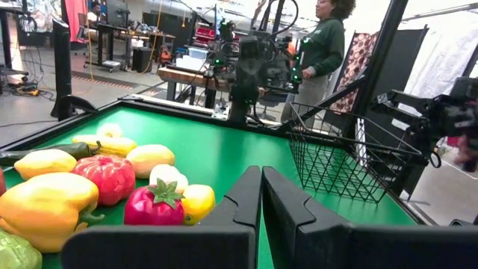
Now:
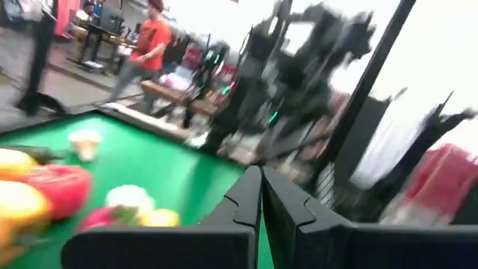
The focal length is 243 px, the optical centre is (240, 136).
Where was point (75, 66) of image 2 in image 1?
[96, 68]
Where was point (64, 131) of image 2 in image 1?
[97, 127]
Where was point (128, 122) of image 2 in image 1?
[151, 109]
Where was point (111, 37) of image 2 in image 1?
[122, 33]
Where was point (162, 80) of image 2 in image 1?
[176, 64]
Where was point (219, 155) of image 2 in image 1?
[245, 126]
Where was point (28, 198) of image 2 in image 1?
[76, 185]
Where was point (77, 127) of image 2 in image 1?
[107, 121]
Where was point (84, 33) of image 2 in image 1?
[96, 34]
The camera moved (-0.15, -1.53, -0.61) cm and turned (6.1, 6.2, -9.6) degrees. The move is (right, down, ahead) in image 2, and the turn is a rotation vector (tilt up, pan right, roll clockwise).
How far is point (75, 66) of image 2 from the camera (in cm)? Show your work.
In image 1: (96, 68)
Lens distortion: small
Without the rotation = (96, 68) rotated by (-6.1, -6.2, 9.6) degrees = (75, 65)
Disparity in y = 65 - 66 = -1 px, too small to triangulate
Estimated depth ≈ 480.4 cm
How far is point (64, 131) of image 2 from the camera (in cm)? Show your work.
In image 1: (97, 127)
Lens distortion: small
Without the rotation = (97, 127) rotated by (-6.1, -6.2, 9.6) degrees = (61, 125)
Disparity in y = 125 - 131 = -6 px, too small to triangulate
Estimated depth ≈ 53.8 cm
